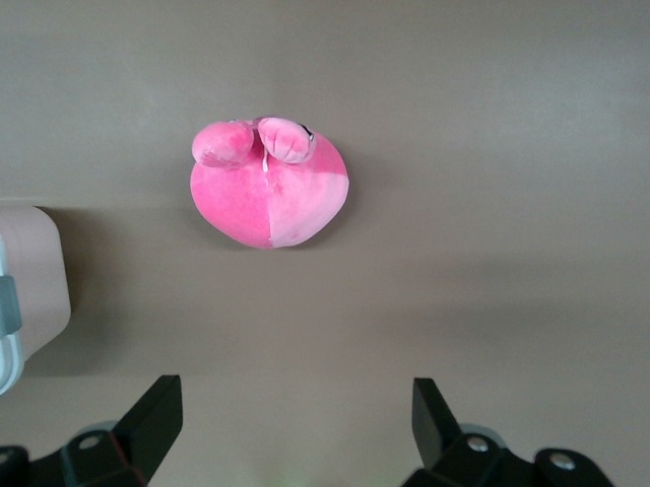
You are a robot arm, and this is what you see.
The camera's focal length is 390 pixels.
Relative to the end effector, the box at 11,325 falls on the left.
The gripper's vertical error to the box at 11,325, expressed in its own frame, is 5.8 cm down.
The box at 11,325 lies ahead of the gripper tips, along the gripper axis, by 26.0 cm.
